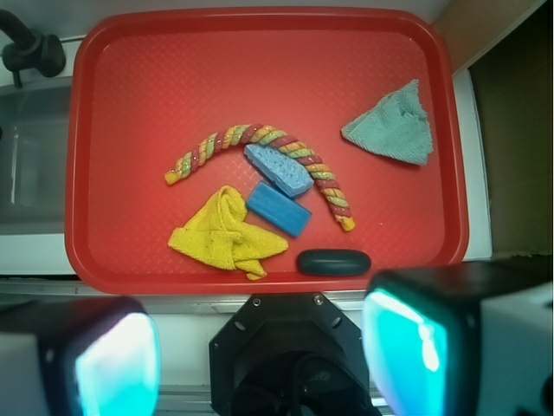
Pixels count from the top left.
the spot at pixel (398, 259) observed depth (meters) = 0.30
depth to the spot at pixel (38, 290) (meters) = 0.30
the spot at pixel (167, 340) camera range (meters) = 0.30
